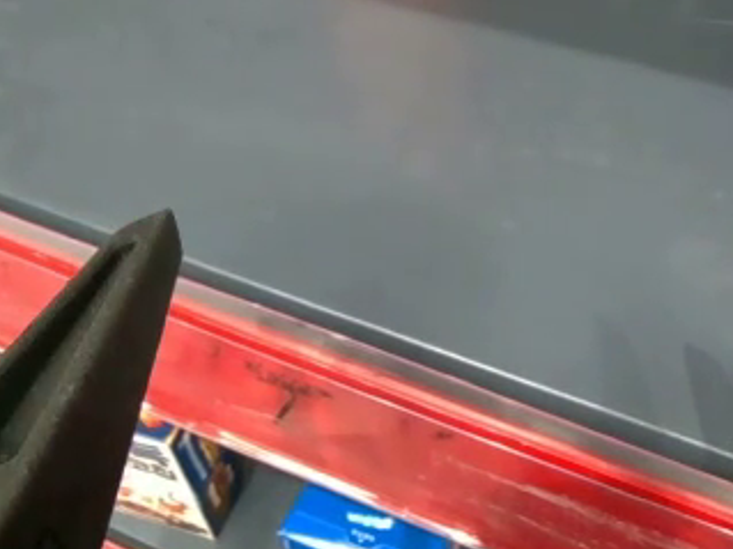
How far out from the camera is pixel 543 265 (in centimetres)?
18.8

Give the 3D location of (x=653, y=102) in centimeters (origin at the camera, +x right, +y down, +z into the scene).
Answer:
(8.7, -5.2, 22.4)

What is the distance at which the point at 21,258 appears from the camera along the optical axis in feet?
0.652

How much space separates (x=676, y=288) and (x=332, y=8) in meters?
0.149

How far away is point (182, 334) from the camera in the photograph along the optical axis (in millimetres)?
186

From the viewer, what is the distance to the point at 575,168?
0.684ft

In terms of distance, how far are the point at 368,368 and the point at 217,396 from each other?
0.046m

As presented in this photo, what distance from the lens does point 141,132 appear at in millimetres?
224

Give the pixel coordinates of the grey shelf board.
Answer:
(446, 125)

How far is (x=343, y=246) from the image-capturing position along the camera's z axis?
0.636 ft

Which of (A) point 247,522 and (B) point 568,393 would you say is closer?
(B) point 568,393

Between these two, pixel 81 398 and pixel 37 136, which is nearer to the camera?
pixel 81 398

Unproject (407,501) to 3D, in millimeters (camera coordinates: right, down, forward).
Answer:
(10, 55, 186)

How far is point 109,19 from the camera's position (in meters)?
0.258

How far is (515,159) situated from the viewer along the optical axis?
211 millimetres

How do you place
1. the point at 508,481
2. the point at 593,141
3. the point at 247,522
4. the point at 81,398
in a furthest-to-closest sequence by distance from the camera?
the point at 247,522 > the point at 593,141 > the point at 508,481 > the point at 81,398

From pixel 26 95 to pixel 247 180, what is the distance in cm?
7.7
